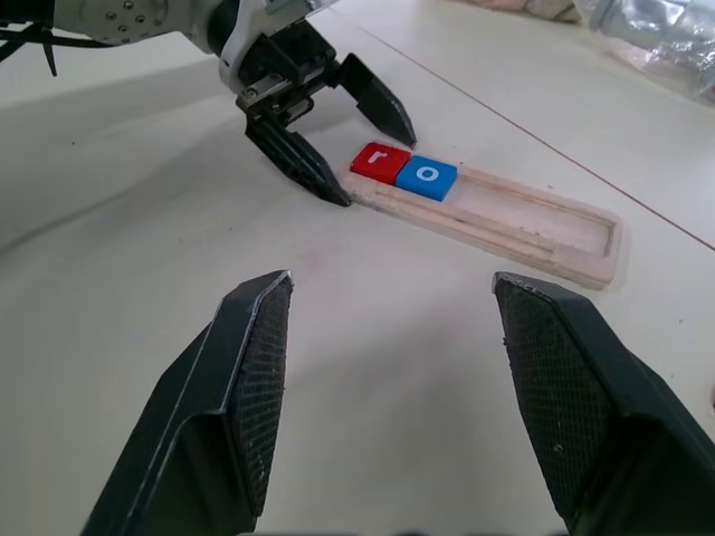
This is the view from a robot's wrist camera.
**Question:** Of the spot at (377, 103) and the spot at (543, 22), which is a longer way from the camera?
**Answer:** The spot at (543, 22).

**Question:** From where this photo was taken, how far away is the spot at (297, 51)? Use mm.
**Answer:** About 267 millimetres.

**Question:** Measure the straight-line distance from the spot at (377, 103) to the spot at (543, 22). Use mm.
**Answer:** About 310 millimetres.

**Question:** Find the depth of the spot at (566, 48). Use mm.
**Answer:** About 440 millimetres.

